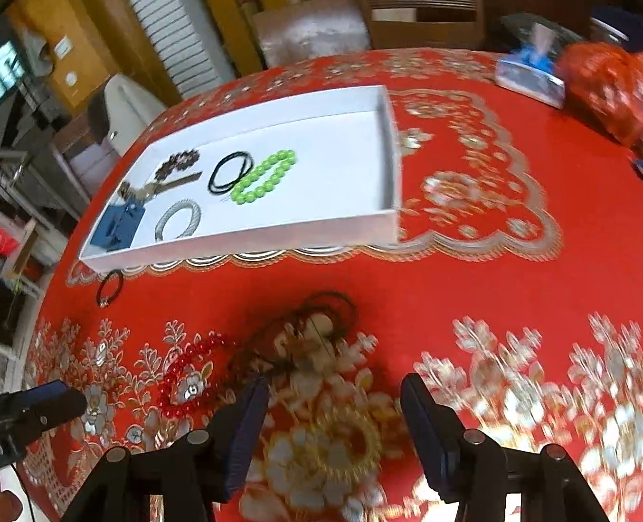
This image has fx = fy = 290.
Prompt: What distance is pixel (465, 313) from the camera at?
(A) 158 mm (B) 223 mm (C) 314 mm
Response: (A) 158 mm

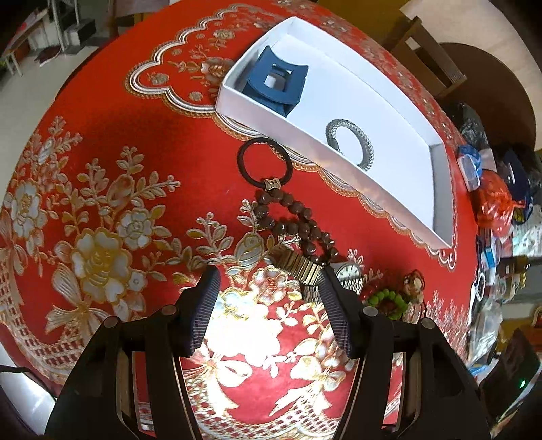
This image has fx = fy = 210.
Prompt: What distance is pixel (353, 120) from the camera at?
(A) 207 mm (B) 23 mm (C) 48 mm (D) 99 mm
Response: (A) 207 mm

